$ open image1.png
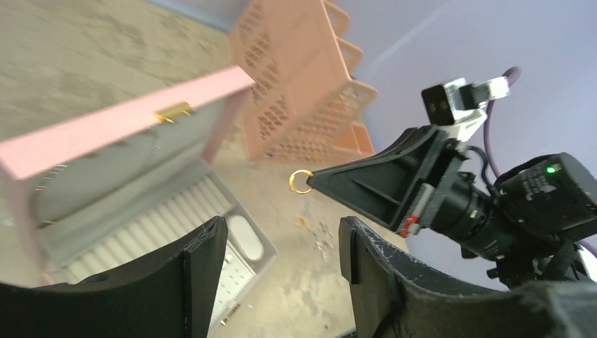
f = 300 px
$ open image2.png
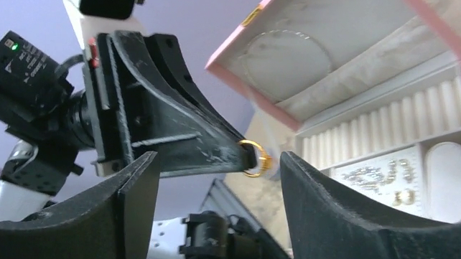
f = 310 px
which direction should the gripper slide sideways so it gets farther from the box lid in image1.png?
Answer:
right
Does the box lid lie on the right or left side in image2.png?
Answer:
right
